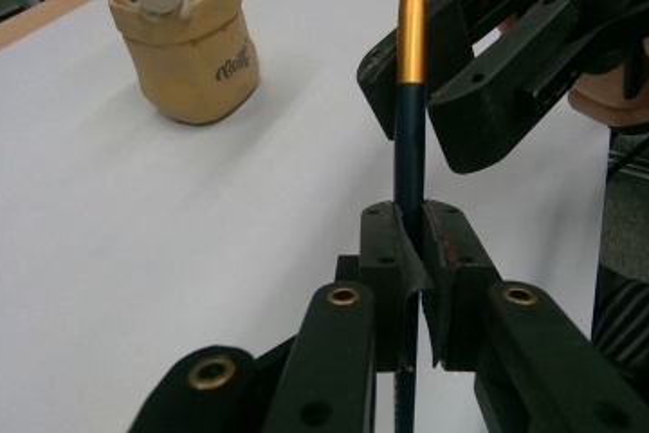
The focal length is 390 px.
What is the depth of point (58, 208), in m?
0.238
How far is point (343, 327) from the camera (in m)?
0.062
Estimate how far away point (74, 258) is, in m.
0.217
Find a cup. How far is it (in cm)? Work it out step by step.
Pixel: (190, 58)
Endpoints: (134, 62), (256, 62)
Size in pixels = 256 − 134 = 122 px
True size ≈ 7.8 cm
Distance = focal length × true size ÷ size in pixels = 390 × 7.8 ÷ 122 = 24.9 cm
